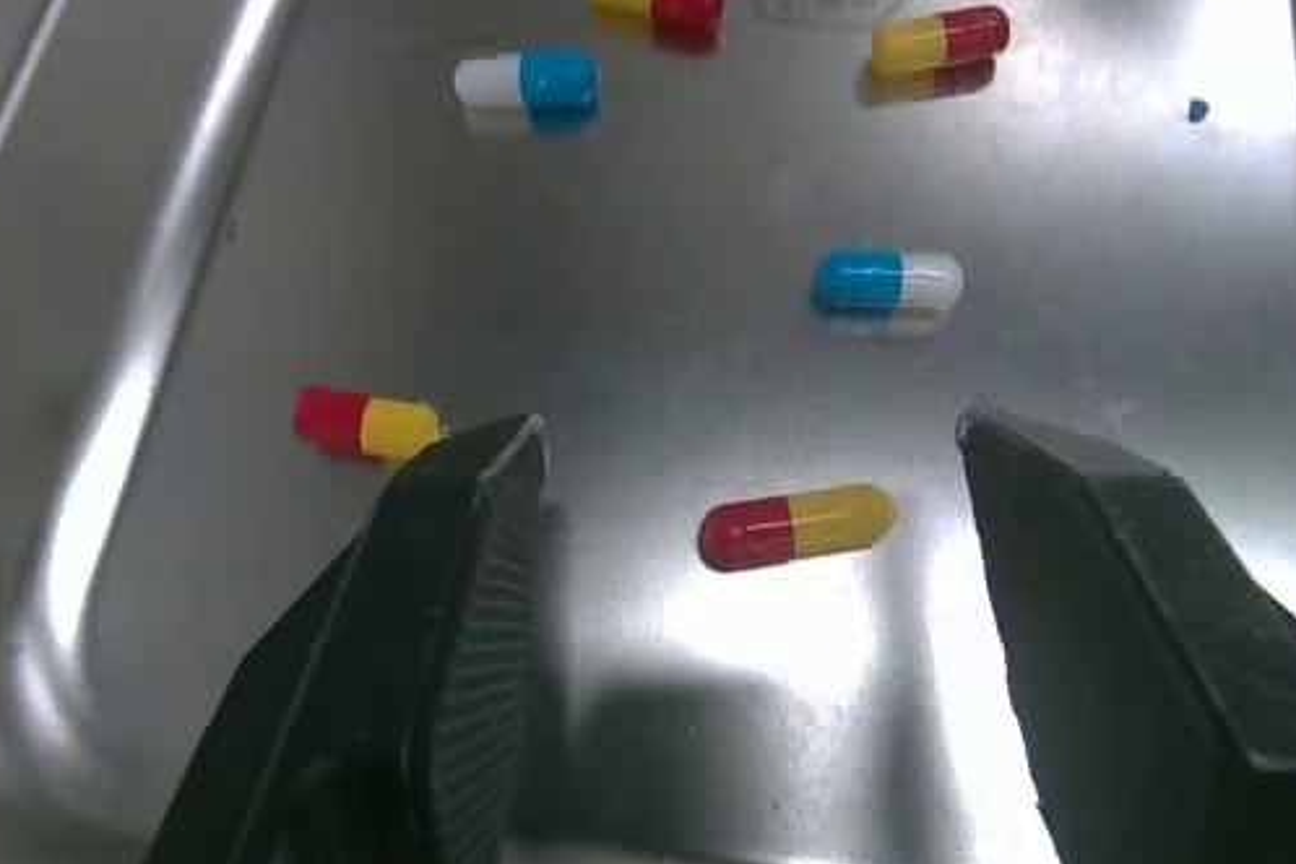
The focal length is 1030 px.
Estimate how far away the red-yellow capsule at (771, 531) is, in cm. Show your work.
Actual size ~ 2.3 cm
Opposite edges: (699, 541), (895, 515)
Apparent size = sqrt((895 - 699)**2 + (541 - 515)**2) = 198 px
Depth = focal length * actual size / apparent size = 1030 * 2.3 / 198 = 12.0 cm
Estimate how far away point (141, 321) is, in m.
0.137
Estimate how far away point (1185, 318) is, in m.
0.130
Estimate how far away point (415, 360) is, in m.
0.134
